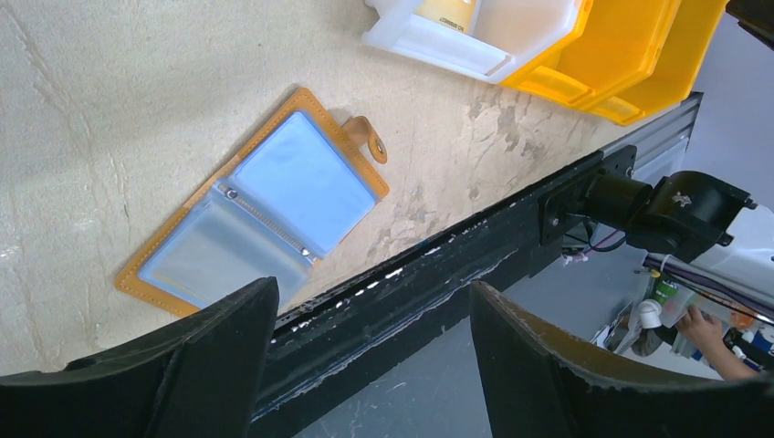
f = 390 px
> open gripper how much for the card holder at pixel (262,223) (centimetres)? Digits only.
9.4
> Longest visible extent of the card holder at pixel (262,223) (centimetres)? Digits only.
17.5
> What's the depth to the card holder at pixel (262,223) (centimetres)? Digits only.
24.9
